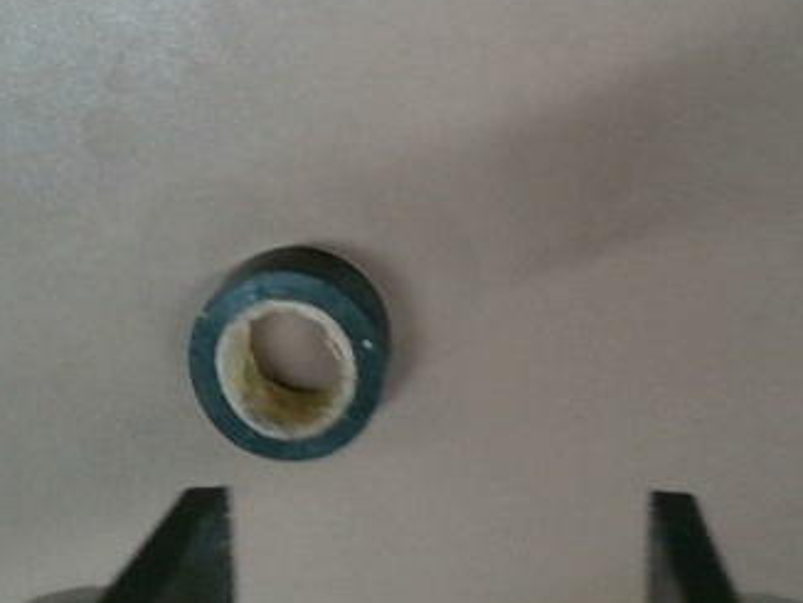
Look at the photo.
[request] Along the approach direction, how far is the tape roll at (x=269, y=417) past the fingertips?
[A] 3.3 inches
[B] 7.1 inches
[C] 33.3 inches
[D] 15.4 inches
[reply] A
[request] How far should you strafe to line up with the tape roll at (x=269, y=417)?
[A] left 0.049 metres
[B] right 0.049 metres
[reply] A
